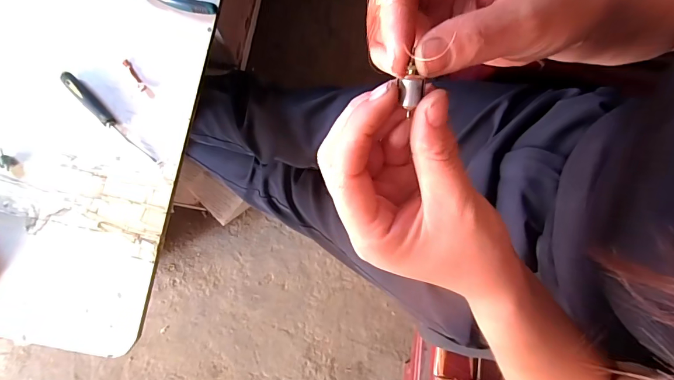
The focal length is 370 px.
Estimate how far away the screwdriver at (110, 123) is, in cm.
44.5
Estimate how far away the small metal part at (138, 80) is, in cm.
46.2
